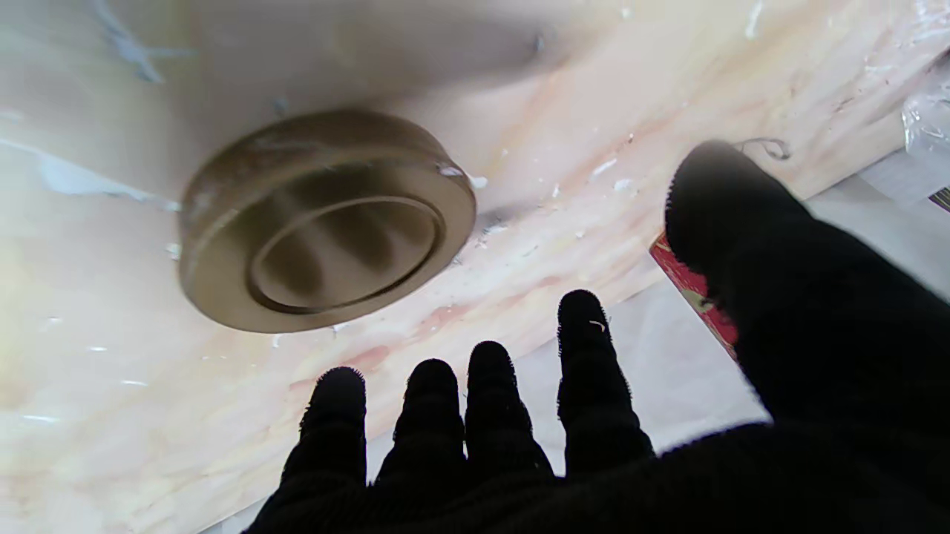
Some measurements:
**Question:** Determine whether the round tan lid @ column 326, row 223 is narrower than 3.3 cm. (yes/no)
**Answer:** No.

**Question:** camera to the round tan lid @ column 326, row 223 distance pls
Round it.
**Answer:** About 11 cm.

